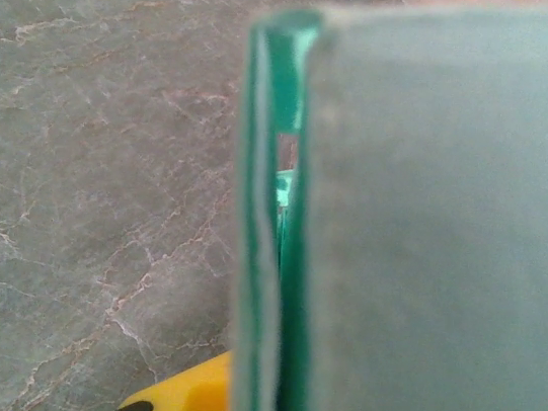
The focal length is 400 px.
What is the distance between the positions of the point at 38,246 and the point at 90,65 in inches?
4.64

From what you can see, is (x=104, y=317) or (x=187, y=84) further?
(x=187, y=84)

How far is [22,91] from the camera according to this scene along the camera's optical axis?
210 mm

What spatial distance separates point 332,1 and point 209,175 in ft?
0.963

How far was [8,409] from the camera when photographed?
0.152 metres

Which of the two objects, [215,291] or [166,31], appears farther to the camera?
[166,31]

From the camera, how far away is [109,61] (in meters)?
0.247

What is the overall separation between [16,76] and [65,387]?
0.161 m

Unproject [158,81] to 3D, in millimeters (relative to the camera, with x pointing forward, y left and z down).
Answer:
(259, 75, -81)

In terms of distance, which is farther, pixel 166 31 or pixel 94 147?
pixel 166 31

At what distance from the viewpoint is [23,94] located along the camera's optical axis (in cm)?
21.0

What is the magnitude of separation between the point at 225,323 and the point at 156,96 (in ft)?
0.482

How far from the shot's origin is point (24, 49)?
22.2cm

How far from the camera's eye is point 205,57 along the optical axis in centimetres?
29.1

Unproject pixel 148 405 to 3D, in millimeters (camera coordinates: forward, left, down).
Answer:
(64, 20, 32)

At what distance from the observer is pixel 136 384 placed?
0.177 meters

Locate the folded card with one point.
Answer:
[433,234]

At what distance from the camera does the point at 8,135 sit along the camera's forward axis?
0.197 meters
